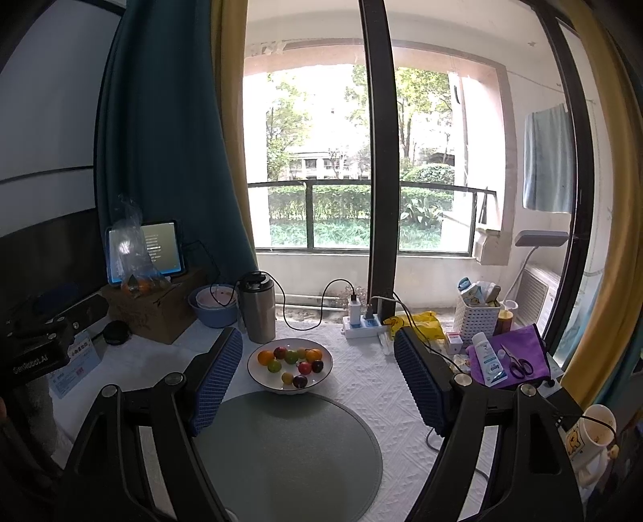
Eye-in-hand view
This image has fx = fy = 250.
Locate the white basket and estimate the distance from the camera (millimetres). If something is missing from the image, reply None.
<478, 317>, 475 mm
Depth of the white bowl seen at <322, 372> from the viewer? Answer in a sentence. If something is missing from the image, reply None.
It's 477 mm away.
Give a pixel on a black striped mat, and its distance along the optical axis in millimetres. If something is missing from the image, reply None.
None
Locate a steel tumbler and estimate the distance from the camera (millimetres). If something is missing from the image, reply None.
<257, 309>, 558 mm
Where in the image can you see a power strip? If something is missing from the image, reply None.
<362, 325>
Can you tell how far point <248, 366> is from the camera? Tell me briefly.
464 mm, roughly.
